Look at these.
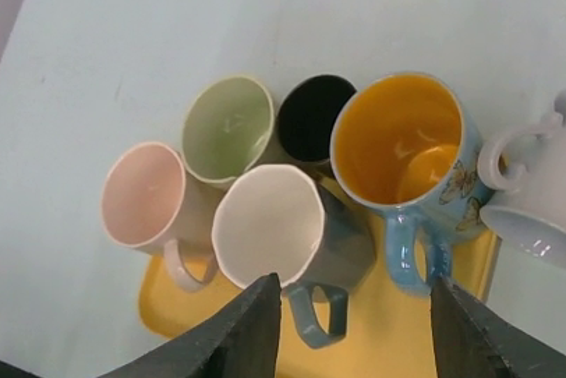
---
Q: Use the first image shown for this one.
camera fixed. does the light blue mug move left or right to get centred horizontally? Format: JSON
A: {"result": "left"}
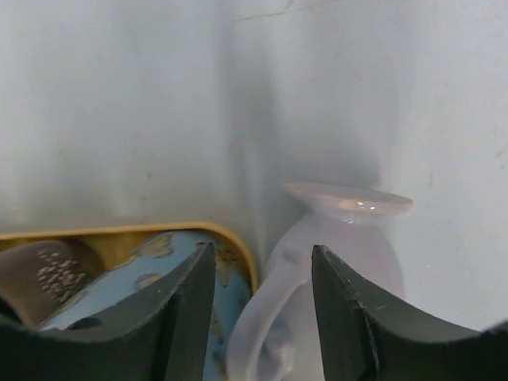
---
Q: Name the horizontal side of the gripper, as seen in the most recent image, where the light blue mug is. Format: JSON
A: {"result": "left"}
